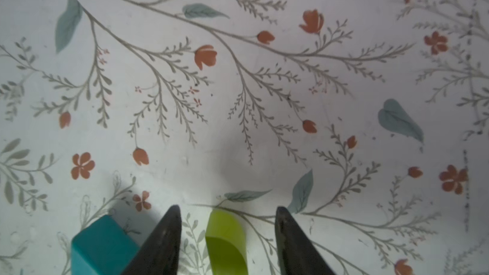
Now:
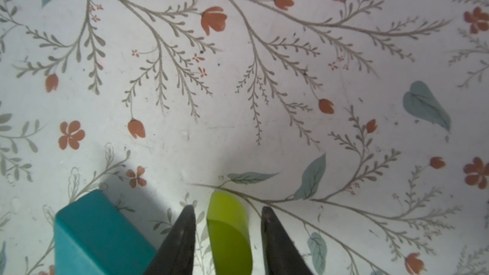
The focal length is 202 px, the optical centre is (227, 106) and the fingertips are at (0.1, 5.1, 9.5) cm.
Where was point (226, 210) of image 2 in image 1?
[224, 227]
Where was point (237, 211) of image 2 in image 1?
[234, 228]
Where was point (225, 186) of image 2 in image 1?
[223, 205]
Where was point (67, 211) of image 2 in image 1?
[81, 236]
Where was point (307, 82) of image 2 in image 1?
[291, 106]
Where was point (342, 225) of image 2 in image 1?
[332, 236]
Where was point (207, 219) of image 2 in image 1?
[206, 236]
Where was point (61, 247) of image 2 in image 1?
[77, 269]
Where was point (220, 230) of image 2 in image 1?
[219, 246]
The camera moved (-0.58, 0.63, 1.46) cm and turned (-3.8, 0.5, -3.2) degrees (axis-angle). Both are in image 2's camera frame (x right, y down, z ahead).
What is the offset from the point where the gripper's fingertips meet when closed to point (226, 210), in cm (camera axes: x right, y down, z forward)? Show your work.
In image 1: (224, 227)
Lens distortion: small
With the camera's turn undone = (224, 227) rotated by (3.8, -0.5, 3.2) degrees = (216, 209)
Shift in x = 216 - 226 = -10 px
Pixels from centre = 216 - 227 = -11 px
Depth = (focal length * move right - pixels from centre * move ahead) / shift = (202 * (-0.58) - (-11) * 1.46) / (-10) = (-117.16 - (-16.06)) / (-10) = -101.1 / (-10) = 10.1 cm
Right of the camera ≈ 0.0 cm
Down from the camera ≈ 4.9 cm
Offset = (right, down, depth) - fingertips = (0.0, 4.9, 10.1) - (0.1, 5.1, 9.5) = (-0.1, -0.2, 0.6) cm
Between the fingers? maybe
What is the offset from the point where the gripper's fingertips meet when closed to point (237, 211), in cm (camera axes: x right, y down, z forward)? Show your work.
In image 1: (234, 228)
Lens distortion: small, but non-square pixels can throw off triangulation
Depth by eye ≈ 10.3 cm
Right of the camera ≈ 0.5 cm
Down from the camera ≈ 5.0 cm
Offset = (right, down, depth) - fingertips = (0.5, 5.0, 10.3) - (0.1, 5.1, 9.5) = (0.4, -0.1, 0.8) cm
Between the fingers? maybe
